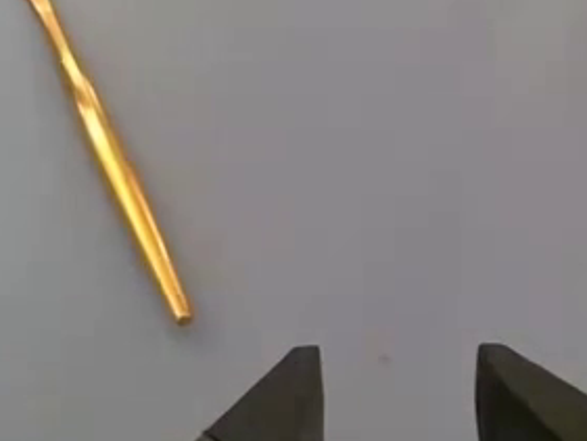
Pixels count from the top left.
How far does point (145, 364) lie from the point of view of this shot? (in centimetres)
Answer:
around 16.0 centimeters
How far does point (301, 400) lie from the point of view of this shot? (in centimetres)
Answer:
around 8.2 centimeters
How far does point (354, 59) lie from the point of view of this shot? (in centimetres)
Answer:
around 24.0 centimeters
How far does point (184, 287) lie from the point of view of this shot? (in centimetres)
Answer:
around 17.5 centimeters
How far does point (537, 416) lie from the point of view of this shot? (in centimetres)
Answer:
around 7.6 centimeters
How far does point (452, 423) lie from the point of view of this shot? (in centimetres)
Answer:
around 15.3 centimeters
Tell me the distance between the camera and point (49, 74). (in centimetres)
Answer:
around 22.9 centimeters
